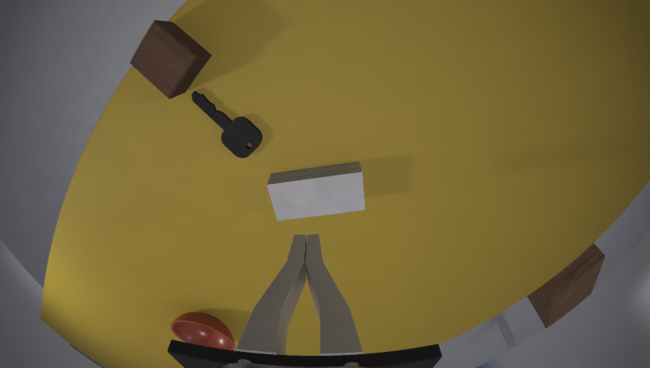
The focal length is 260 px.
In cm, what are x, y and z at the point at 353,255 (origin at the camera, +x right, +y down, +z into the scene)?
(2.5, 6.3, 22.0)

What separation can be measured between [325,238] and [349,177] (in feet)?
0.221

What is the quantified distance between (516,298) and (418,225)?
0.869 feet

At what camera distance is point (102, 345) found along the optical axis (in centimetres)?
39.9

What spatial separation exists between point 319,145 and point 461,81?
107 millimetres

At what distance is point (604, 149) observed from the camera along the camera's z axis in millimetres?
172

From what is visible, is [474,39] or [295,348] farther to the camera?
[295,348]

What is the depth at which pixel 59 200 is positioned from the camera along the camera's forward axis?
1.190 m

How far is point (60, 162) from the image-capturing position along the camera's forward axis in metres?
1.051

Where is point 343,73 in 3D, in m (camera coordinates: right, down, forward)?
(0.011, -0.067, 0.147)

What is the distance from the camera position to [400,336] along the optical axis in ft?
0.997

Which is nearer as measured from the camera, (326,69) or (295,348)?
(326,69)

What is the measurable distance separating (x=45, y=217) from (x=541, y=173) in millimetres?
2815

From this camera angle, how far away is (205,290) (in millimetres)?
245

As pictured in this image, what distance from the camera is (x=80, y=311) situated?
1.029 feet

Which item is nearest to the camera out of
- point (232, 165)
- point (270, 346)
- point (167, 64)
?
point (270, 346)

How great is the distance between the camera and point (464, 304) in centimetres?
27.7
